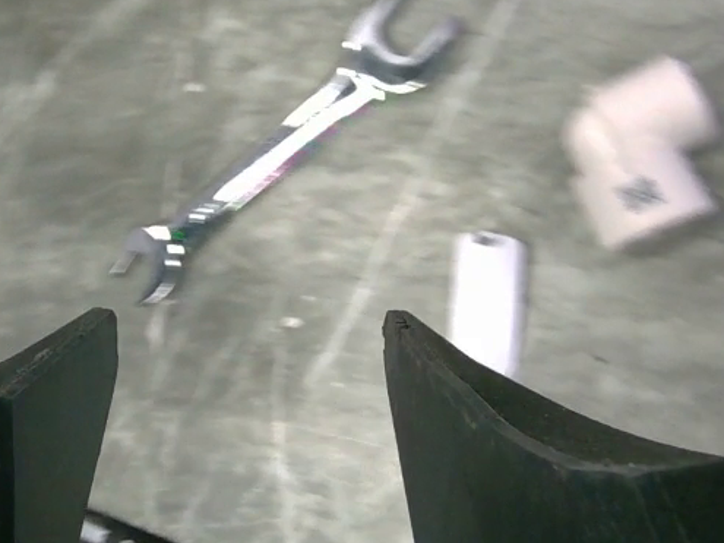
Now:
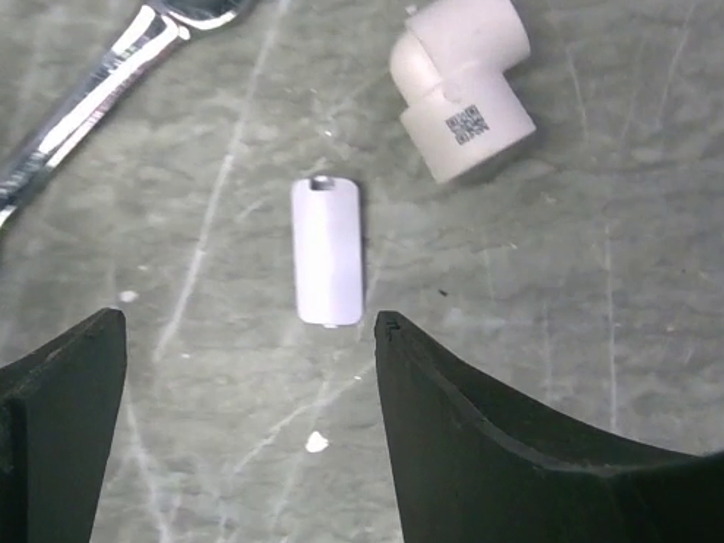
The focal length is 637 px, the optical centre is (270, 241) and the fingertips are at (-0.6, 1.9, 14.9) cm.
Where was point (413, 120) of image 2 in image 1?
[585, 188]
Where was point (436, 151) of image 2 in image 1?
[607, 218]
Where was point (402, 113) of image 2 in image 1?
[575, 181]
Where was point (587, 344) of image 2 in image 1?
out of view
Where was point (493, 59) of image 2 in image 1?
[674, 137]
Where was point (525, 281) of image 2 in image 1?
[689, 358]
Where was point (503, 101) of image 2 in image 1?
[683, 178]
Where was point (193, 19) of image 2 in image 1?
[386, 84]
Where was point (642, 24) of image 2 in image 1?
out of view
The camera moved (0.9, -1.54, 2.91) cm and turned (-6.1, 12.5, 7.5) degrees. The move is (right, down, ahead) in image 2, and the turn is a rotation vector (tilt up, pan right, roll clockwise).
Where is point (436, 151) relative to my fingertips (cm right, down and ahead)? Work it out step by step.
Same point in image 1: (607, 218)
Lens distortion: small
With the camera's turn undone = (607, 218) rotated by (6.1, -12.5, -7.5) degrees = (439, 122)
Shift in y = 122 - 151 = -29 px
Pixels from centre = 122 - 241 = -119 px
Depth = (focal length * move down - pixels from centre * move ahead) / shift = (637 * (-1.54) - (-119) * 2.91) / (-29) = (-980.98 - (-346.29)) / (-29) = -634.69 / (-29) = 21.9 cm
Right of the camera = (x - centre x) * depth / focal length = (436 - 270) * 21.9 / 637 = 5.7 cm
Down from the camera = (y - centre y) * depth / focal length = (151 - 241) * 21.9 / 637 = -3.1 cm
From the fingertips = (right, down, depth) - fingertips = (5.7, -3.1, 21.9) - (-0.6, 1.9, 14.9) = (6.3, -5.0, 7.0) cm
Would the fingertips close on that exact spot? no
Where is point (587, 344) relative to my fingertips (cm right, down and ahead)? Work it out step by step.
Same point in image 1: out of view, so can't triangulate
Depth ~ 24.0 cm
Right of the camera = (x - centre x) * depth / focal length = (587 - 270) * 24.0 / 637 = 11.9 cm
Down from the camera = (y - centre y) * depth / focal length = (344 - 241) * 24.0 / 637 = 3.9 cm
From the fingertips = (right, down, depth) - fingertips = (11.9, 3.9, 24.0) - (-0.6, 1.9, 14.9) = (12.5, 2.0, 9.1) cm
Would the fingertips close on that exact spot? no
